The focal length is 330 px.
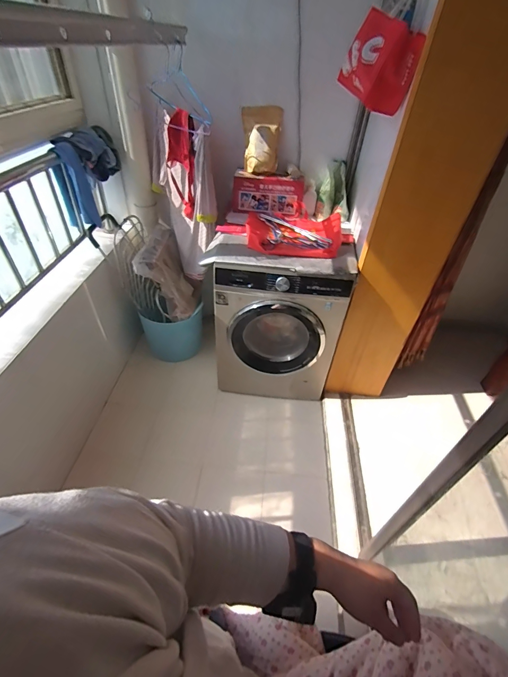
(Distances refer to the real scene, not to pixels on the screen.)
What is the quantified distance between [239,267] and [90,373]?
933 mm

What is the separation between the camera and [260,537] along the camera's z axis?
15.47 inches

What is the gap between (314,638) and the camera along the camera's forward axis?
0.676m

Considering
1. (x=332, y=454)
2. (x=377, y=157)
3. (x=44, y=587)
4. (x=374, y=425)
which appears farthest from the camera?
(x=374, y=425)

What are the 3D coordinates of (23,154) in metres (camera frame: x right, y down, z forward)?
(-0.847, -0.674, 1.199)

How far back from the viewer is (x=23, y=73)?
48.54 inches

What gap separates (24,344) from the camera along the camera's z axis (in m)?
1.195

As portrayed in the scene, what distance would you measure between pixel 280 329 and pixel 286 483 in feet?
2.417

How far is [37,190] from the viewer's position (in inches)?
48.84

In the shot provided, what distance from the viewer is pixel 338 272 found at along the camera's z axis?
132.6cm

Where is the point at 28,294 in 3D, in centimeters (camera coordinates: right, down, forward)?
(-86.5, -17.0, 125.6)

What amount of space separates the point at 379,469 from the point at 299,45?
2.530m

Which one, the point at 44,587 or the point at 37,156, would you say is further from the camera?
the point at 37,156

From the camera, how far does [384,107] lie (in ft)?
3.474

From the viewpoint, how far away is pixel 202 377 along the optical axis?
6.534 feet

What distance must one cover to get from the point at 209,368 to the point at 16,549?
191.5 cm

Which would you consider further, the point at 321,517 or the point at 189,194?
the point at 189,194

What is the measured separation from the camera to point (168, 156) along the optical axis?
59.41 inches

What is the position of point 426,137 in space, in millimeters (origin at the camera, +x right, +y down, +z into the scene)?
(533, -623, 1012)

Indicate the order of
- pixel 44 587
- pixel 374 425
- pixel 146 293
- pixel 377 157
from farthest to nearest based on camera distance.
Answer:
pixel 374 425
pixel 146 293
pixel 377 157
pixel 44 587

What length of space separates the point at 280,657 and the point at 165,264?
1528 mm

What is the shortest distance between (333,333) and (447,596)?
109.8cm

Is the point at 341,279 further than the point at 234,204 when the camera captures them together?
No
